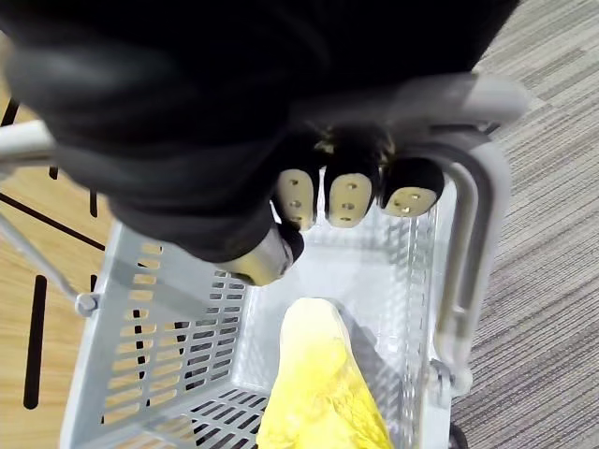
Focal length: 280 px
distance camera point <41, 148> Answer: 7.5 centimeters
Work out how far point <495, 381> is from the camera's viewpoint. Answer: 46.2 centimeters
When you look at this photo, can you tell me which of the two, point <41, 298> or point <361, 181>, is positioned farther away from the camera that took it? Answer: Point <41, 298>
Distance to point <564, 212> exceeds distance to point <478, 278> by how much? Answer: 41.8 centimeters
